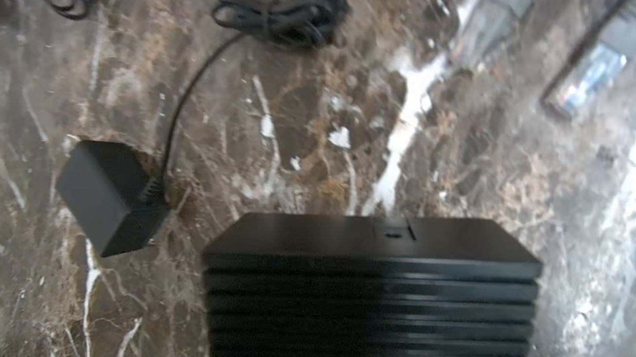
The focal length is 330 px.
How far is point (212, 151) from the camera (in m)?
0.17
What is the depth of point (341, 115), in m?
0.15
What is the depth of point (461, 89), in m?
0.13
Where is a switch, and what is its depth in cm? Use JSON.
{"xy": [369, 339], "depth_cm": 6.4}
